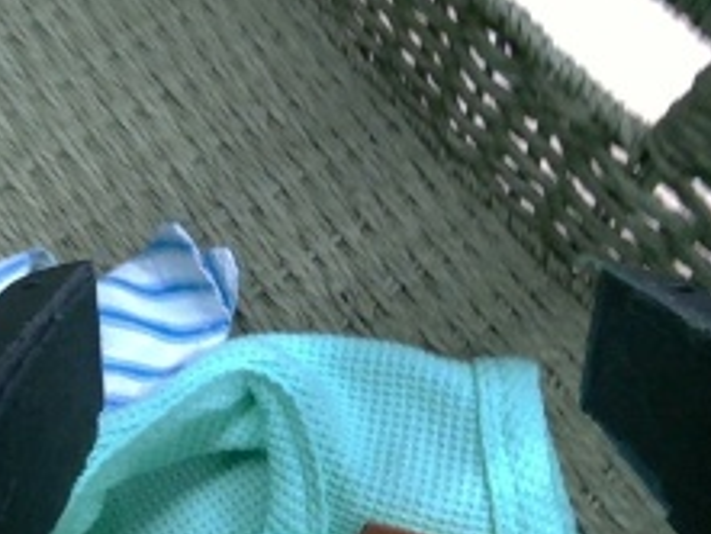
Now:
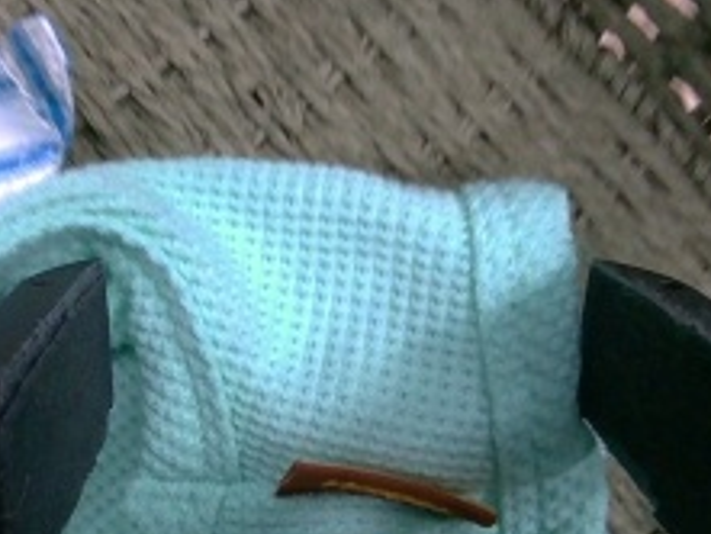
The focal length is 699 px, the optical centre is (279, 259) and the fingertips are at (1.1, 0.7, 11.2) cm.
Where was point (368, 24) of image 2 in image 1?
[417, 254]
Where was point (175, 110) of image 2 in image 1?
[292, 303]
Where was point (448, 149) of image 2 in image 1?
[469, 336]
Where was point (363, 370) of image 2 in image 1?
[410, 469]
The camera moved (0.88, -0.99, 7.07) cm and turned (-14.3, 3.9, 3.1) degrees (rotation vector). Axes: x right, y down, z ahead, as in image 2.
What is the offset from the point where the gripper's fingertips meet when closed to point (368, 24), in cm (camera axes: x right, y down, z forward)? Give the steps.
Same point in image 1: (417, 254)
Lens distortion: small
With the camera's turn undone = (417, 254) rotated by (14.3, -3.9, -3.1) degrees = (367, 70)
Shift in y = 70 - 24 = 46 px
Pixels from centre = 70 - 259 = -189 px
Depth = (focal length * move down - pixels from centre * move ahead) / shift = (699 * (-0.99) - (-189) * 7.07) / 46 = (-692.01 - (-1336.23)) / 46 = 644.22 / 46 = 14.0 cm
Right of the camera = (x - centre x) * depth / focal length = (368 - 279) * 14.0 / 699 = 1.8 cm
Down from the camera = (y - centre y) * depth / focal length = (24 - 259) * 14.0 / 699 = -4.7 cm
Offset = (right, down, depth) - fingertips = (1.8, -4.7, 14.0) - (1.1, 0.7, 11.2) = (0.7, -5.4, 2.8) cm
Between the fingers? no
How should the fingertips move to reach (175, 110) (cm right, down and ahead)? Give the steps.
Same point in image 1: (292, 303)
Lens distortion: small
With the camera's turn undone = (292, 303) rotated by (14.3, -3.9, -3.1) degrees = (242, 127)
Shift in x = 242 - 175 = 67 px
Pixels from centre = 242 - 279 = -37 px
Depth = (focal length * move right - pixels from centre * move ahead) / shift = (699 * 0.88 - (-37) * 7.07) / 67 = (615.12 - (-261.59)) / 67 = 876.71 / 67 = 13.1 cm
Right of the camera = (x - centre x) * depth / focal length = (175 - 279) * 13.1 / 699 = -1.9 cm
Down from the camera = (y - centre y) * depth / focal length = (110 - 259) * 13.1 / 699 = -2.8 cm
Offset = (right, down, depth) - fingertips = (-1.9, -2.8, 13.1) - (1.1, 0.7, 11.2) = (-3.0, -3.5, 1.9) cm
Between the fingers? no
